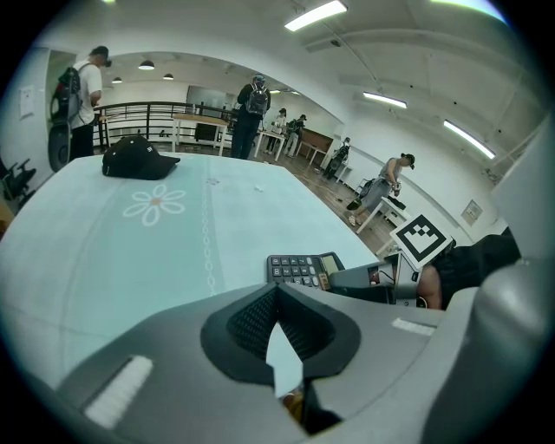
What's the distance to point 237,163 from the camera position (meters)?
0.591 metres.
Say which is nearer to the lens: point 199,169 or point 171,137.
Point 199,169.
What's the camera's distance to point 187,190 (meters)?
0.332 metres.
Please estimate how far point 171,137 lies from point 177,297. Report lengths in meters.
3.901 metres.
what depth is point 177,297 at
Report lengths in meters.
0.148 metres.
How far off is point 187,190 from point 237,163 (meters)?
0.327 metres.
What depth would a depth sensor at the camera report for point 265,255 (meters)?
0.260 metres.
